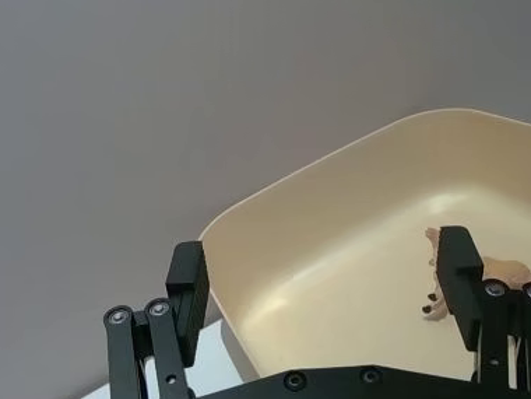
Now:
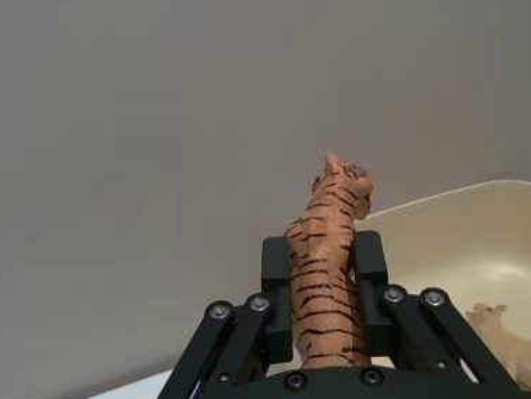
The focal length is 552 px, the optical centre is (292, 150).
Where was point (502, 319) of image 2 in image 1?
hidden
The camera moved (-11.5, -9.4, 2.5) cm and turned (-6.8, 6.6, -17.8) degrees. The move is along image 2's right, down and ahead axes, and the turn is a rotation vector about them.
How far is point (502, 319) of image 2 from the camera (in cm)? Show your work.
In image 1: hidden, so can't triangulate
Depth by eye ≈ 40.9 cm
